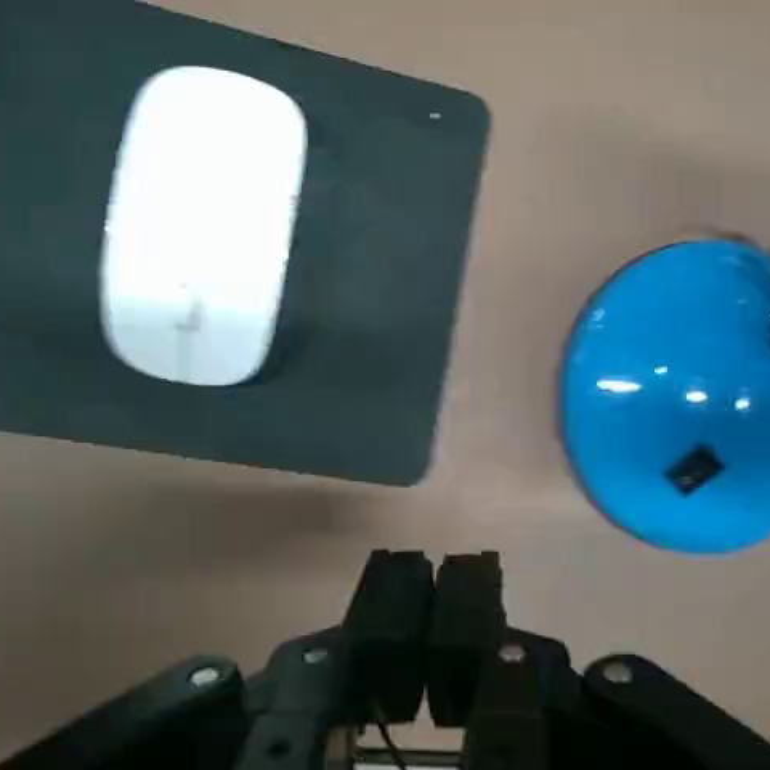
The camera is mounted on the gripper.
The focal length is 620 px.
**Edge to edge, how wide is the mouse at (202, 225)? [cm]**
Around 6 centimetres

**Next: overall length of the mouse at (202, 225). [cm]**
Around 11 centimetres

**Give me the range from the camera to the mouse at (202, 225). [cm]**
Around 22 centimetres

